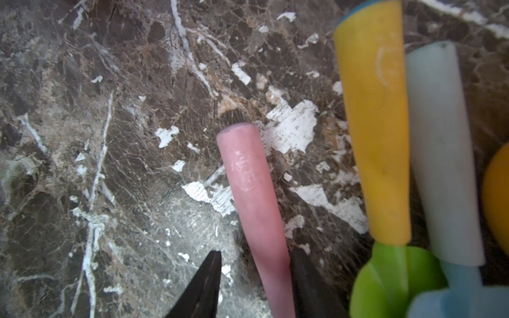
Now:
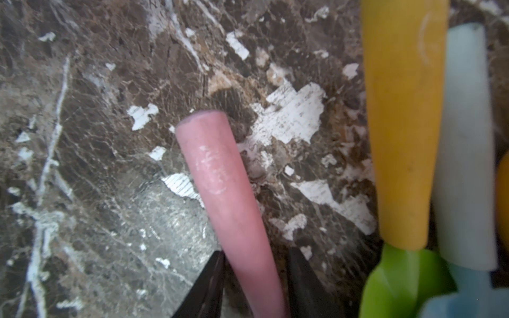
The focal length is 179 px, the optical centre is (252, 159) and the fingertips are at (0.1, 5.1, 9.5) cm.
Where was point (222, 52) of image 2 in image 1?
[228, 79]
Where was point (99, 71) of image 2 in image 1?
[133, 103]
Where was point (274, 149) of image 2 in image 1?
[274, 158]
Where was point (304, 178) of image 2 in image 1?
[301, 183]
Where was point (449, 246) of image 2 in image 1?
[437, 243]
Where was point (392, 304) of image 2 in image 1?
[383, 297]
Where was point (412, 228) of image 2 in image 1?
[394, 226]
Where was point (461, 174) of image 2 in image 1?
[441, 176]
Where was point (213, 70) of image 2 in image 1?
[221, 95]
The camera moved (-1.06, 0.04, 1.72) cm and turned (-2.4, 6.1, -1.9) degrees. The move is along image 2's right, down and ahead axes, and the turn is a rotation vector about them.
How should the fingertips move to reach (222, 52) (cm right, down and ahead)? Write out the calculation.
Match in image 1: (228, 79)
Lens distortion: small
Corrected for the turn = (228, 79) rotated by (2.4, -6.1, 1.9) degrees = (210, 67)
Shift in y = 67 − 52 = 15 px
Pixels from centre = 67 − 159 = -92 px
Depth = (focal length × move down − pixels from centre × move ahead) / shift = (179 × 0.04 − (-92) × 1.72) / 15 = (7.16 − (-158.24)) / 15 = 165.4 / 15 = 11.0 cm
Right of the camera ≈ -1.9 cm
Down from the camera ≈ -6.2 cm
Offset = (right, down, depth) − fingertips = (-1.9, -6.2, 11.0) − (0.1, 5.1, 9.5) = (-2.0, -11.3, 1.5) cm
Between the fingers? no
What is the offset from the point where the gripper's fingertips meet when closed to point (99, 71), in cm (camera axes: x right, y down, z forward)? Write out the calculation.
Match in image 1: (133, 103)
Lens distortion: small, but non-square pixels can throw off triangulation
Estimated depth ≈ 11.0 cm
Right of the camera ≈ -9.5 cm
Down from the camera ≈ -5.1 cm
Offset = (right, down, depth) − fingertips = (-9.5, -5.1, 11.0) − (0.1, 5.1, 9.5) = (-9.6, -10.2, 1.5) cm
Between the fingers? no
